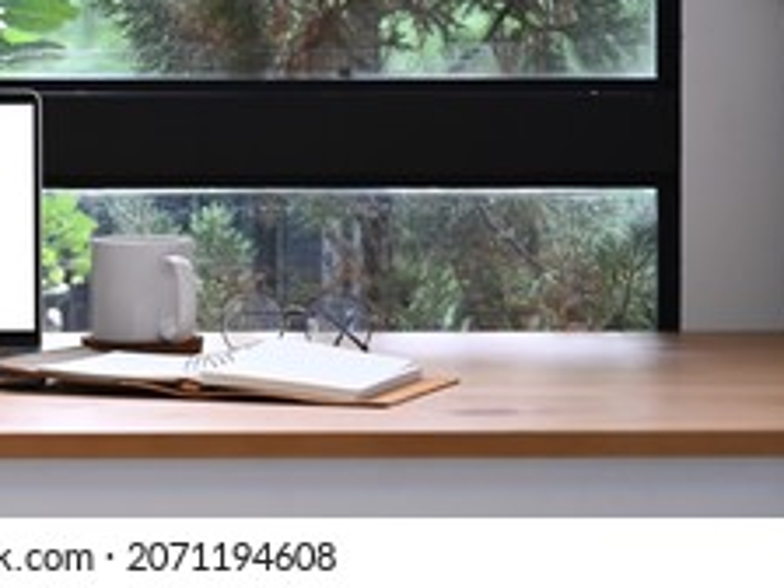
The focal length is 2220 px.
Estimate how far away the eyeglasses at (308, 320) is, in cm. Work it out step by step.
Opposite edges: (220, 310), (373, 331)
Real size ~ 20.1 cm
Size in the image = sqrt((373 - 220)**2 + (331 - 310)**2) = 154 px
Distance = focal length * real size / size in the image = 2220 * 20.1 / 154 = 289.8 cm
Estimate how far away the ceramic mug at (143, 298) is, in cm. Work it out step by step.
Opposite edges: (143, 235), (143, 348)
Real size ~ 13.2 cm
Size in the image = 348 - 235 = 113 px
Distance = focal length * real size / size in the image = 2220 * 13.2 / 113 = 259.3 cm
